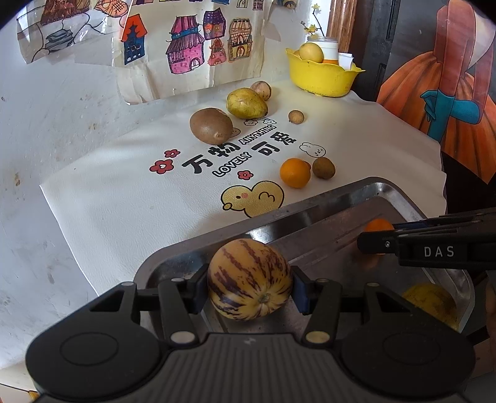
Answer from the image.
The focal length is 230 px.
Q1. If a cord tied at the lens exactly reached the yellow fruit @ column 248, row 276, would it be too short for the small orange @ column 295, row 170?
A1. Yes

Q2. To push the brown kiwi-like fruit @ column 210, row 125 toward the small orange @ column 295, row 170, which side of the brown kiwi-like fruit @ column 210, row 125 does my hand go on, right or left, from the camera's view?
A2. Left

